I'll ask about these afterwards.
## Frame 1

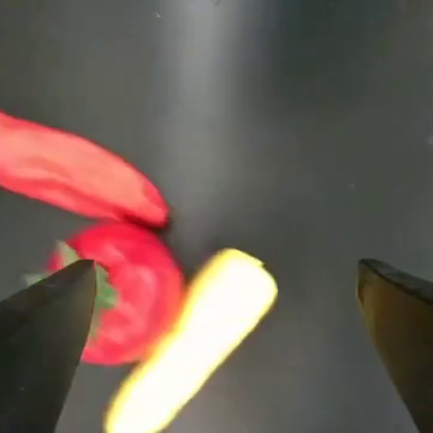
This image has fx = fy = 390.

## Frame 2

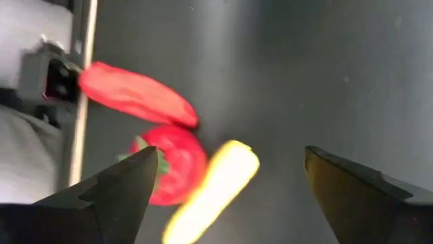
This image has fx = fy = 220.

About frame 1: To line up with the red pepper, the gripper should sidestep left.
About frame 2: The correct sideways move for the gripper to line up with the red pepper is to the left.
